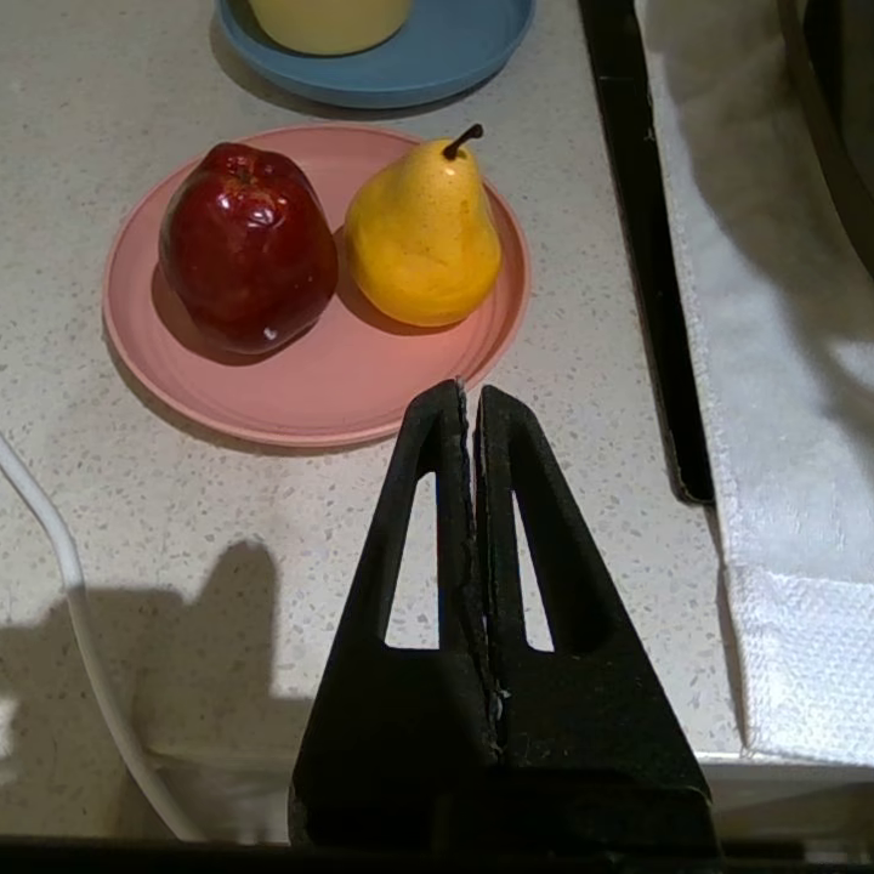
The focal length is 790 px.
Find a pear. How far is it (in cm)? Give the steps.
Pixel: (421, 238)
Opposite edges: (408, 151), (436, 325)
Apparent span = sqrt((436 - 408)**2 + (325 - 151)**2) = 176 px
Physical span ~ 7.4 cm
Distance = focal length * physical span / apparent span = 790 * 7.4 / 176 = 33.2 cm
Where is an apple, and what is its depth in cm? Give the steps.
Pixel: (249, 250)
Opposite edges: (194, 169), (304, 329)
Apparent span = sqrt((304 - 194)**2 + (329 - 169)**2) = 194 px
Physical span ~ 7.6 cm
Distance = focal length * physical span / apparent span = 790 * 7.6 / 194 = 30.9 cm
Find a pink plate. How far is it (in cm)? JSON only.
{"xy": [318, 396], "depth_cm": 34.0}
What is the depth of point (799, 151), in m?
0.413
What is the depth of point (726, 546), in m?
0.305
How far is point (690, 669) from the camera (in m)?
0.285
